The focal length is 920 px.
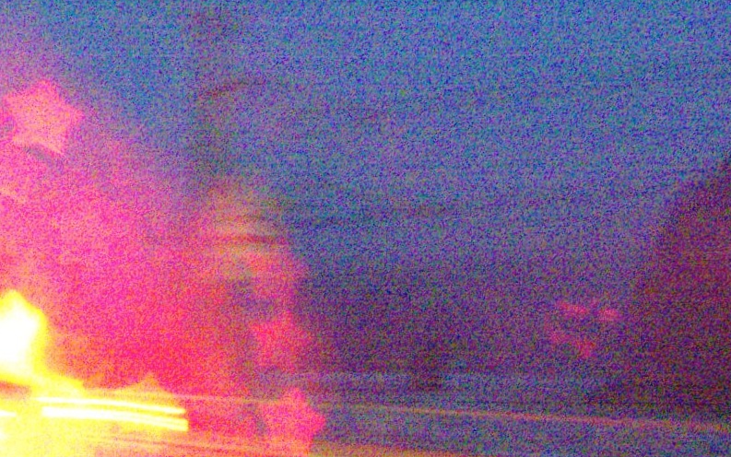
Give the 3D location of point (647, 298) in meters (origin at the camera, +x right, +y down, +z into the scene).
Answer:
(21.96, 5.45, 72.69)

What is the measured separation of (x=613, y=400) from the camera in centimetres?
6364

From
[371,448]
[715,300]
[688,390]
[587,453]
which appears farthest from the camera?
[715,300]

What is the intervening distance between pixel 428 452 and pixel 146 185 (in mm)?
3855

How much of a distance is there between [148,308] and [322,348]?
1.73m

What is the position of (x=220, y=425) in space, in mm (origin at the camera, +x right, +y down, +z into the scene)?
(-821, 1084, 5105)

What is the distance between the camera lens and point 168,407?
15.9 ft

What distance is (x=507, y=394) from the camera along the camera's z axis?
7.99m

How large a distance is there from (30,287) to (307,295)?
26428mm

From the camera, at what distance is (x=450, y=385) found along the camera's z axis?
824cm

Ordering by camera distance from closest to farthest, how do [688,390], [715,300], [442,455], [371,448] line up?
[442,455] → [371,448] → [688,390] → [715,300]

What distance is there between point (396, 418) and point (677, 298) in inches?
2519

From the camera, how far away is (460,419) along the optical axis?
8.13 m

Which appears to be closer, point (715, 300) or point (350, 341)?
point (350, 341)

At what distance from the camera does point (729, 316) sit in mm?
64126

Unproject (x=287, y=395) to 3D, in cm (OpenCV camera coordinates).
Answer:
(-76, 157, 873)

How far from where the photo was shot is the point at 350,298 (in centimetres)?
886

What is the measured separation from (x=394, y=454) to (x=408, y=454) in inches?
4.9

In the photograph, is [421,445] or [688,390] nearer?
[421,445]

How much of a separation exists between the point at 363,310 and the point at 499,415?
5.52 feet

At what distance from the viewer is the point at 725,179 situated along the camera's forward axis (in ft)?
229

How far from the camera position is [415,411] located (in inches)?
335

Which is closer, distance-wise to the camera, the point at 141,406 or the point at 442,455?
the point at 141,406
